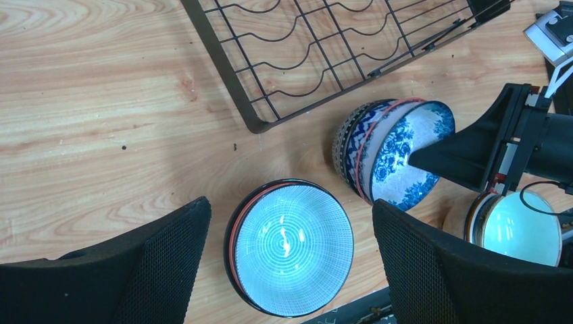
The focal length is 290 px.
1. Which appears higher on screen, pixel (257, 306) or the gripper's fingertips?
The gripper's fingertips
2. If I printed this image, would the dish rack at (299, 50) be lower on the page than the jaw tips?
No
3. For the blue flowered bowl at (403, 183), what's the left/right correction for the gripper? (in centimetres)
Right by 12.3 cm
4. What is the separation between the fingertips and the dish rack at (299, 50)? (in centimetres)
About 26.9 cm
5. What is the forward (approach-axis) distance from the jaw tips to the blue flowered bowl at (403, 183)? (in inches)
About 4.5 in
